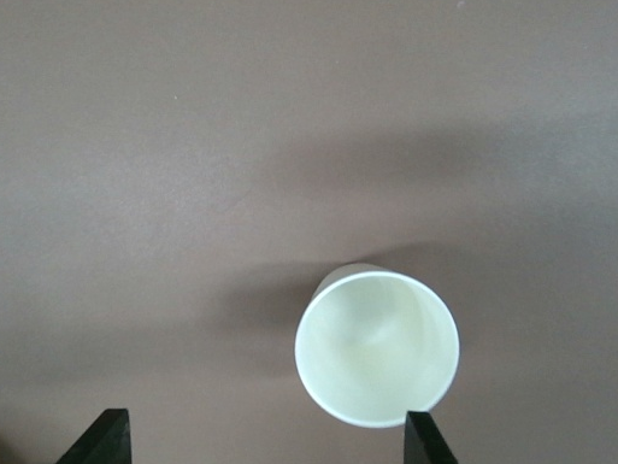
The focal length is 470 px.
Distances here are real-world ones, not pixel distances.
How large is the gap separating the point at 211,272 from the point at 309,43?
152mm

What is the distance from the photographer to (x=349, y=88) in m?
0.286

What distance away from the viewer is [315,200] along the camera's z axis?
0.961ft

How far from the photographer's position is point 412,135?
0.951 feet

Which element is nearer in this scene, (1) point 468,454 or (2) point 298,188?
(2) point 298,188

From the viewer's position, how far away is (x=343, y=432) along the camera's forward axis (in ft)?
1.015

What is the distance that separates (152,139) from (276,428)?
0.205 metres

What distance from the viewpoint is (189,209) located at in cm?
29.2

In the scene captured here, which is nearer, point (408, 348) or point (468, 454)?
point (408, 348)

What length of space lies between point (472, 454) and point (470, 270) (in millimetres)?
129

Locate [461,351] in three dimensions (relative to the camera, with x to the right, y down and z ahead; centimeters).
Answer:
(10.0, 7.8, 30.4)

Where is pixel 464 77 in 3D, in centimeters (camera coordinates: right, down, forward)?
(9.3, -9.2, 28.7)

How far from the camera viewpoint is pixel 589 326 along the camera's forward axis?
0.303 metres

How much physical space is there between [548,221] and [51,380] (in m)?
0.341

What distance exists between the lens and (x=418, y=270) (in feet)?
0.979

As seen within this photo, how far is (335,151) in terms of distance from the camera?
0.290m

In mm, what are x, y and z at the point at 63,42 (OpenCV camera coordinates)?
(-148, -113, 281)

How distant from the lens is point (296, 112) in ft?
0.943

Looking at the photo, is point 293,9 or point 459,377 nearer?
point 293,9

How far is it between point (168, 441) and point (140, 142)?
7.86 inches

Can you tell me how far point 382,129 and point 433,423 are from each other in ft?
0.634
